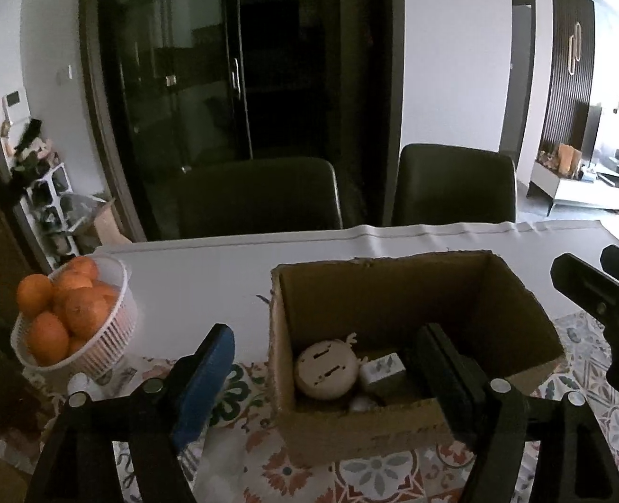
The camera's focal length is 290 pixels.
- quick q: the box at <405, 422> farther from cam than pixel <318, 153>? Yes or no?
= No.
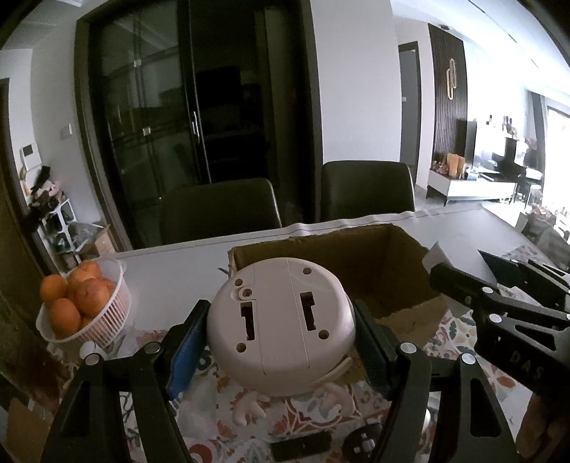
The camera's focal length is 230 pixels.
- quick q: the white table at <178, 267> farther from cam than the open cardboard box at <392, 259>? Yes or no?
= Yes.
